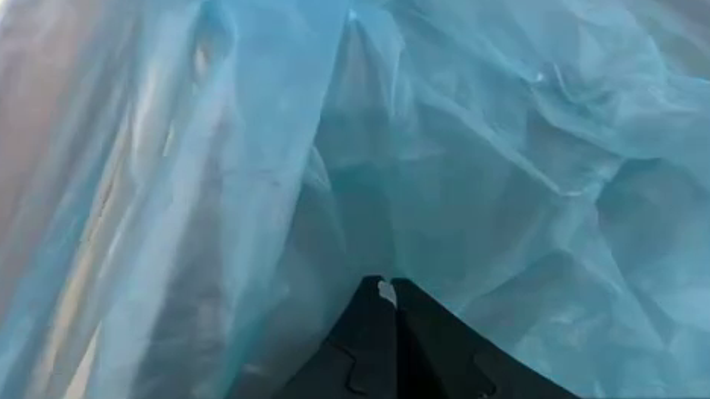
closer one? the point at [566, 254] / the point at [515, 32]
the point at [566, 254]
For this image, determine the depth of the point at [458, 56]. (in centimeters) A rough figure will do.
18 cm
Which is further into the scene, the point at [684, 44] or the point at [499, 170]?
the point at [684, 44]
